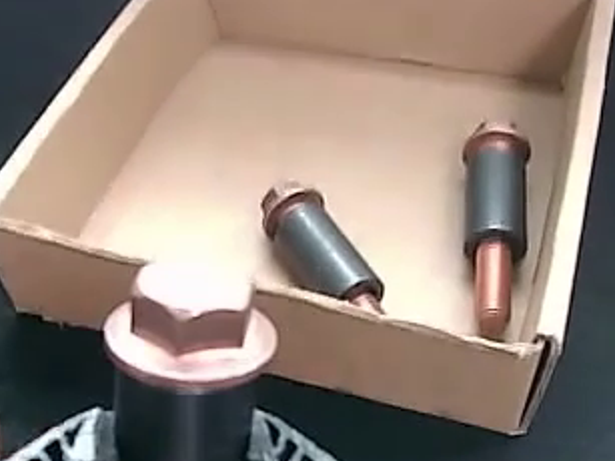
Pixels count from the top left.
Can you tell how far the surface at (85, 7) is from the camera?
A. 57.2 cm
B. 82.3 cm
C. 27.6 cm
D. 39.8 cm

D

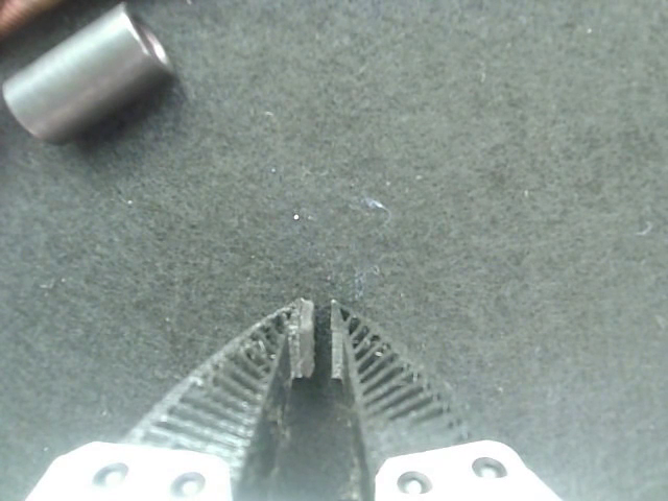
Can you tell how far the surface at (585, 335) is from the camera?
A. 3.1 cm
B. 13.0 cm
C. 6.4 cm
D. 1.5 cm

B

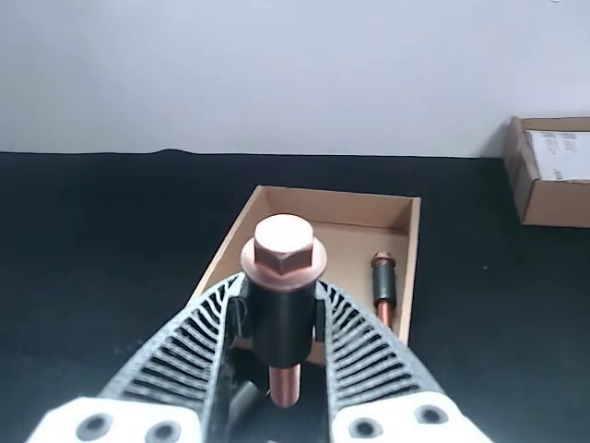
Can you tell how far the surface at (142, 425) is from the camera?
A. 7.1 cm
B. 15.6 cm

A

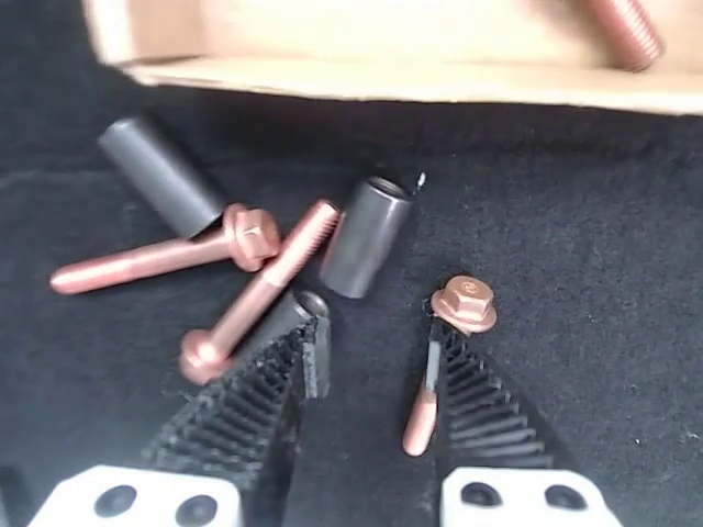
Can you tell how far the surface at (533, 359) is from the camera?
A. 34.7 cm
B. 10.1 cm
C. 18.7 cm
D. 64.3 cm

C

